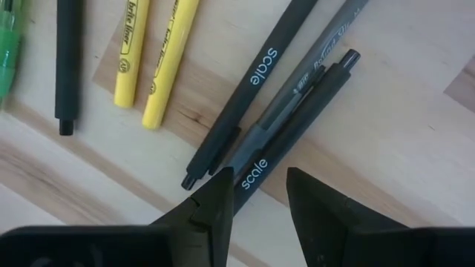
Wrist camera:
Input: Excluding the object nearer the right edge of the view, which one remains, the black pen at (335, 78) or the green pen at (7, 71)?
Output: the green pen
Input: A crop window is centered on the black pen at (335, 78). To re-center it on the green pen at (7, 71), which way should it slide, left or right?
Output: left
